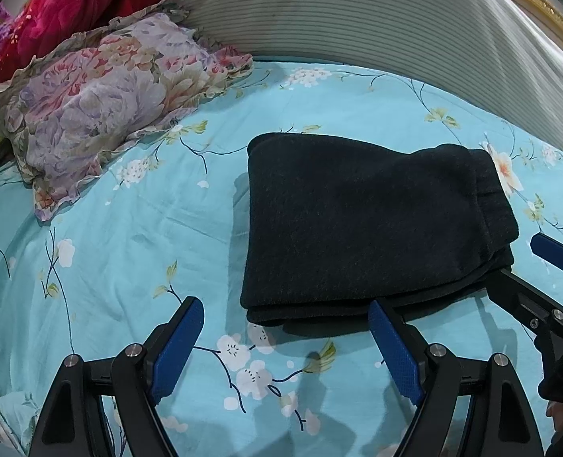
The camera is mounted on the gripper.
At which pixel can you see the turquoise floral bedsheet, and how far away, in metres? (131, 236), 0.227 m
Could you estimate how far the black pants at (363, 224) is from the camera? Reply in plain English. Approximately 0.165 m.
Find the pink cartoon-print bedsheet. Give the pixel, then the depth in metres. The camera can't see the pink cartoon-print bedsheet from here.
